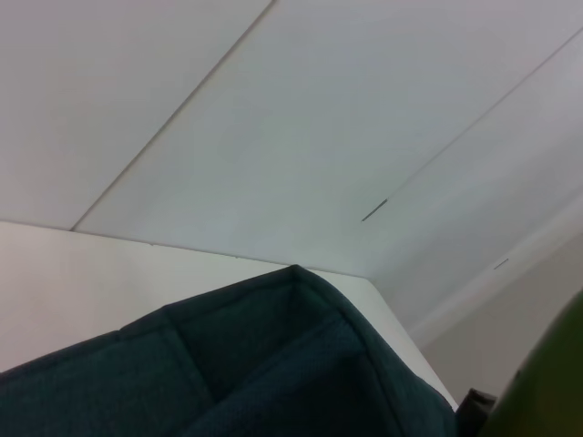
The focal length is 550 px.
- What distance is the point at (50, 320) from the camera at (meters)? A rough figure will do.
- About 0.38 meters.
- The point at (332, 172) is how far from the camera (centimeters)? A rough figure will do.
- It's roughly 58 centimeters from the lens.
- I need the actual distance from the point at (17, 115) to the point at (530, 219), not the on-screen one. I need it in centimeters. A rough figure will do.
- Close to 99 centimeters.
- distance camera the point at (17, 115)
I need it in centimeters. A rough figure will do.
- 34 centimeters or so.
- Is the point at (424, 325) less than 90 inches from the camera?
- Yes
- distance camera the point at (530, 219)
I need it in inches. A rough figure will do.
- 43 inches from the camera.
